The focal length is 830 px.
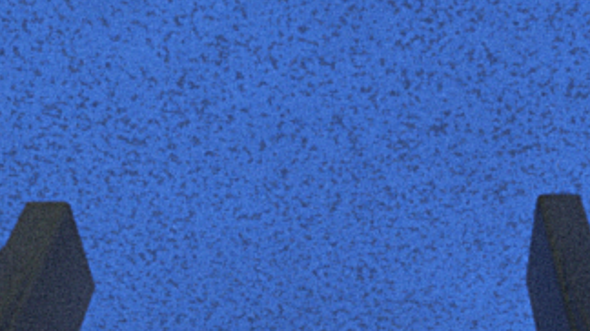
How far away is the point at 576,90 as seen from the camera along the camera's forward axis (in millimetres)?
203

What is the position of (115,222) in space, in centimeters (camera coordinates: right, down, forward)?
(-5.1, 1.6, 24.6)

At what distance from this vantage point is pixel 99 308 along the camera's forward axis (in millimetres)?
272

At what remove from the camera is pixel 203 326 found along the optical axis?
0.901 ft

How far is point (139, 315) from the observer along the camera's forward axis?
10.75 inches

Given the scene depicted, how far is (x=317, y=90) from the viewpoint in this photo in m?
0.209

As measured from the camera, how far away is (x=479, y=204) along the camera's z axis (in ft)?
0.758

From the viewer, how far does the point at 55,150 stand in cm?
22.9

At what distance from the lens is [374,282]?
25.6 cm

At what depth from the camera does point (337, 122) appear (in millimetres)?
215
